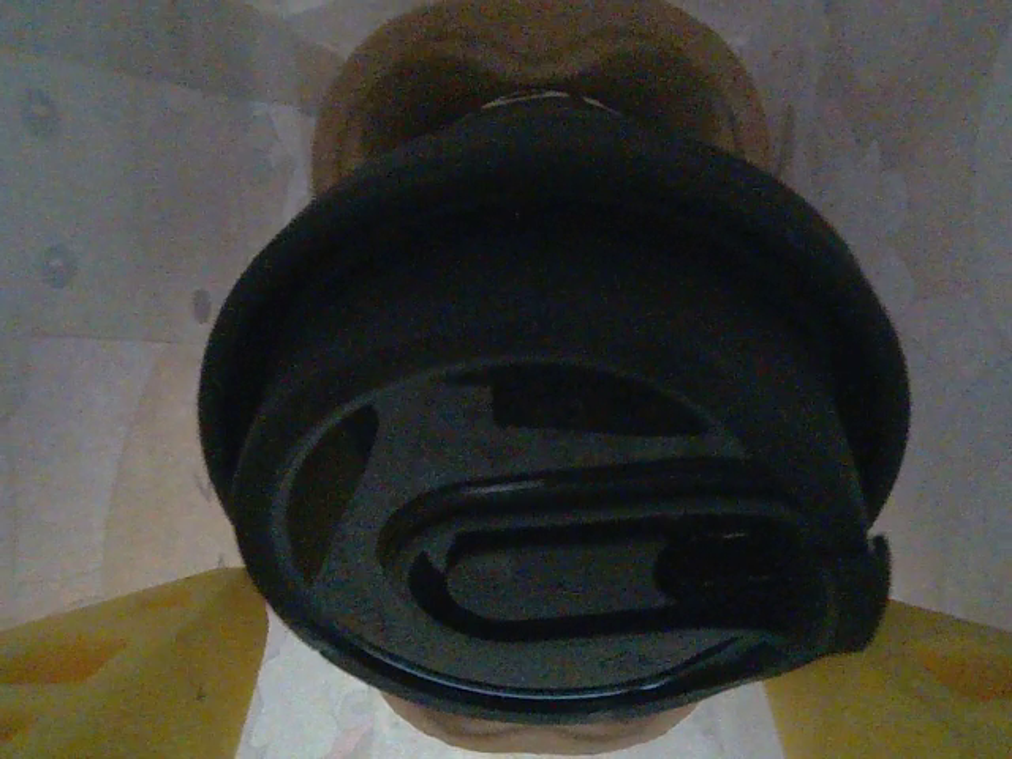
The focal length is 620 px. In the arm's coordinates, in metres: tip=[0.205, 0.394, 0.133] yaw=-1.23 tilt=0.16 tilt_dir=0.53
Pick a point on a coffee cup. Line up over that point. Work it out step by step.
Coffee cup: pixel (538, 285)
Where the gripper would land: (511, 601)
Gap right in the picture ≈ 0.002 m
Gap up in the picture ≈ 0.051 m
Picture right, in the arm's axes = (cos(yaw), sin(yaw)) = (cos(-1.23), sin(-1.23)) = (0.334, -0.942)
Picture up, in the arm's axes = (-sin(yaw), cos(yaw)) = (0.942, 0.334)
Move = gap right × picture right + gap up × picture up = 0.002 × (0.334, -0.942) + 0.051 × (0.942, 0.334) = (0.049, 0.015) m
Target = tip + move = (0.205, 0.394) + (0.049, 0.015) = (0.254, 0.409) m
Distance to move = √(0.049² + 0.015²) = 0.051 m
Lined up already (within 0.02 m)? 0.051 ≥ 0.02, so no
